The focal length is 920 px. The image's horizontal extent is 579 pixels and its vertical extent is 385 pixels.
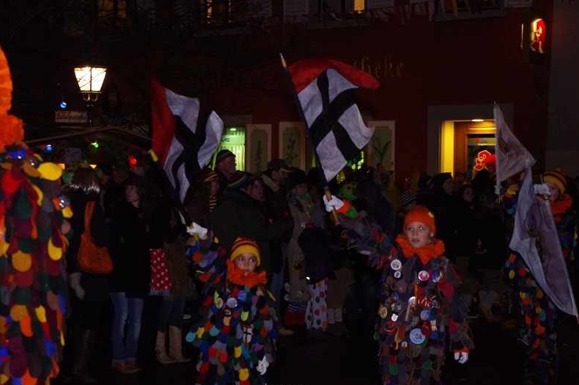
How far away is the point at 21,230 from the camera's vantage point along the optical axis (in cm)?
431

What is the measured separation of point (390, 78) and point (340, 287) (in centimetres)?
1020

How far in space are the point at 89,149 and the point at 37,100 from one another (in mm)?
1544

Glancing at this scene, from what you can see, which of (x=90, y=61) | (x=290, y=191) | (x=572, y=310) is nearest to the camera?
(x=572, y=310)

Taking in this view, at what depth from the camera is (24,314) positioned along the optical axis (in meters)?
4.30

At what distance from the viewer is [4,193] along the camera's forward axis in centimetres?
429

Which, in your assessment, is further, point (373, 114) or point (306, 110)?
point (373, 114)

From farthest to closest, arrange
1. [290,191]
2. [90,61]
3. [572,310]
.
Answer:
[90,61], [290,191], [572,310]

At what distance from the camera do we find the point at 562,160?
19.3 meters

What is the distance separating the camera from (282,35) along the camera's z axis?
2098cm

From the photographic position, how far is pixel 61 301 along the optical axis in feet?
14.9

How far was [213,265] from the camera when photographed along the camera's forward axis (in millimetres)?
6303

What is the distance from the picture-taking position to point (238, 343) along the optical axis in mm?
6263

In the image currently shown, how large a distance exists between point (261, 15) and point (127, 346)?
13.1 m

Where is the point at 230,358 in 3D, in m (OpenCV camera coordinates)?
(-0.41, 1.13, 6.27)

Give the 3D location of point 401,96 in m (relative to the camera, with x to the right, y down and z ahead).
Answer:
(2.47, -2.12, 20.39)

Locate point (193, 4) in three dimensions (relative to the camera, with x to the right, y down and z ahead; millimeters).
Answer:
(-1920, -3751, 18389)

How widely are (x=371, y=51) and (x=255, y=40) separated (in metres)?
2.71

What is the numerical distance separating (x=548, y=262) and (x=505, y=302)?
6.11 m

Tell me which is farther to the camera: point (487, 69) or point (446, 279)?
point (487, 69)

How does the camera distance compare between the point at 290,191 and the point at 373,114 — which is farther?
the point at 373,114

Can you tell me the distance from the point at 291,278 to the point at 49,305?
6.94 meters

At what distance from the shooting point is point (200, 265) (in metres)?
6.26
